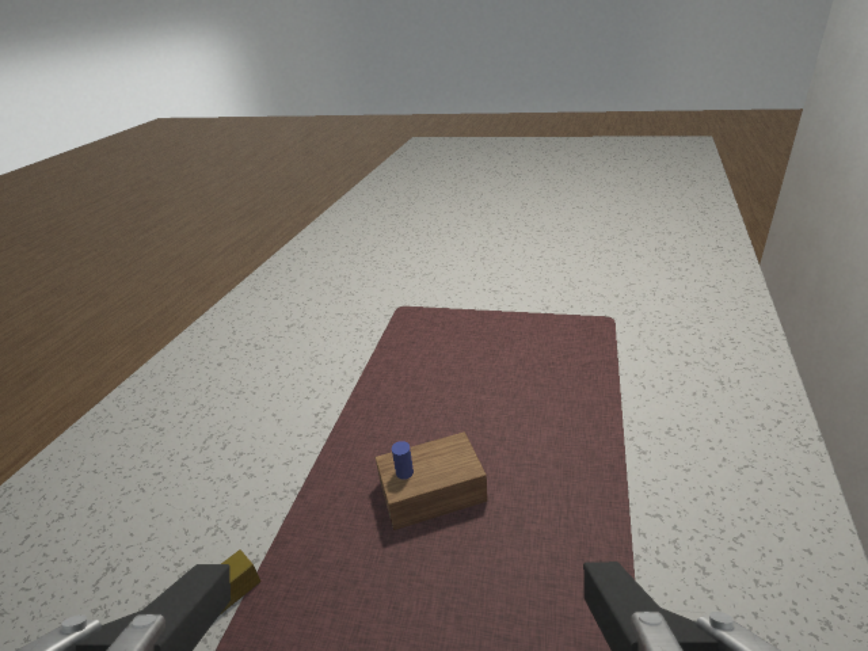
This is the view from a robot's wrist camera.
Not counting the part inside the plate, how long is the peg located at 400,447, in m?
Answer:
0.03
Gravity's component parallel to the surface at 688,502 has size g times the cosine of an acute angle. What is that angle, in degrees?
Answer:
90
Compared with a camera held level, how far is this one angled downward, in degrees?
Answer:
33
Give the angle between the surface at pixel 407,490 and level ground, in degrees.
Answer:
2
